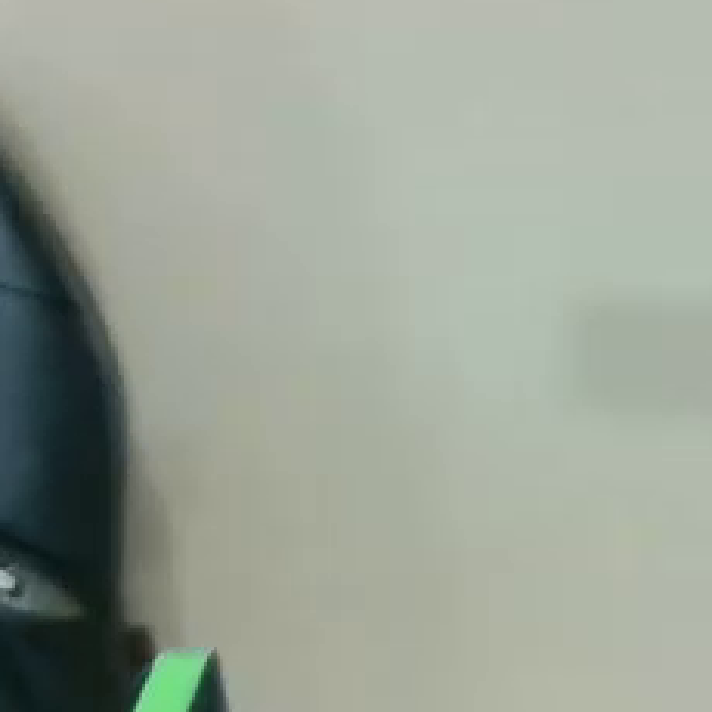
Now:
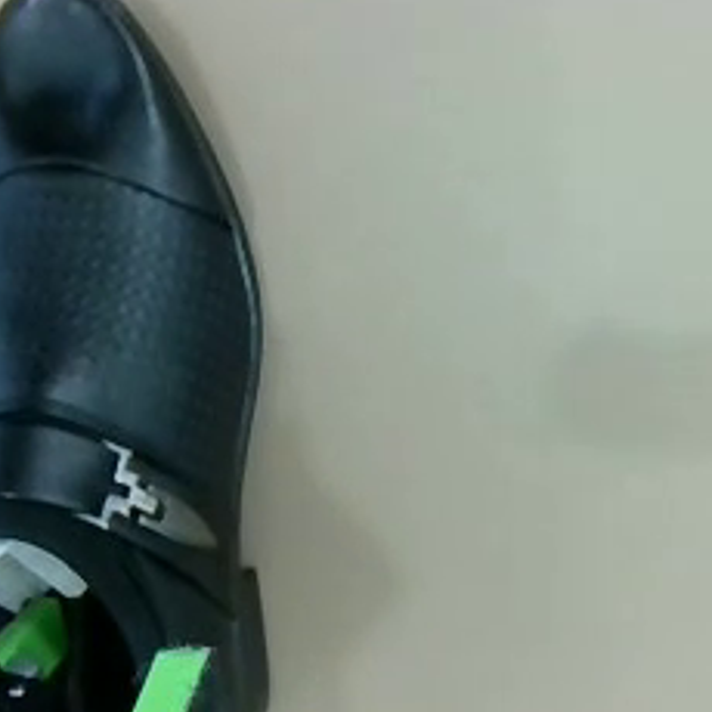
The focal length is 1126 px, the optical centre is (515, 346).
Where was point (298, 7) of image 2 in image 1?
[120, 85]
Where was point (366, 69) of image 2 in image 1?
[188, 139]
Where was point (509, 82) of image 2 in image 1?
[322, 136]
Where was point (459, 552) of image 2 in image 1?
[335, 599]
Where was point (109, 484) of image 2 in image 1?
out of view
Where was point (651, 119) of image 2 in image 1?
[463, 158]
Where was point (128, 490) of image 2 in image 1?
out of view
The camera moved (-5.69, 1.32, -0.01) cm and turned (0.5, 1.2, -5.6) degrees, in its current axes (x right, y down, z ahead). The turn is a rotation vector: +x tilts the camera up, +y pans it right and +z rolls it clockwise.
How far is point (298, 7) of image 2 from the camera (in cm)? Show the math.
In image 1: (120, 85)
Lens distortion: too large to triangulate
Estimated depth ~ 33.5 cm
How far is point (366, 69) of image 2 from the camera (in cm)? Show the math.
In image 1: (188, 139)
Lens distortion: too large to triangulate
Estimated depth ~ 33.5 cm
